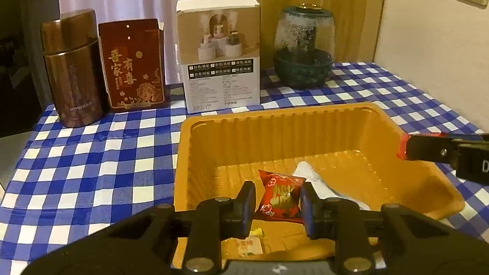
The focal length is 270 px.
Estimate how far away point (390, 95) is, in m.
0.562
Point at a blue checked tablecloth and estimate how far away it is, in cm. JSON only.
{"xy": [87, 153], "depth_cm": 33.1}
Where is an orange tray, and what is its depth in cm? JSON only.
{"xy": [200, 142], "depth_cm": 32.5}
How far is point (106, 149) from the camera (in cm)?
34.6
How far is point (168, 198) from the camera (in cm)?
28.9
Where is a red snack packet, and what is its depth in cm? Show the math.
Position in the image: (280, 195)
Endpoints: (278, 221), (282, 174)
Apparent size = sqrt((282 - 278)**2 + (221 - 174)**2) = 47 px
True size ~ 2.7 cm
Depth = focal length * true size / apparent size = 270 * 2.7 / 47 = 15.5 cm
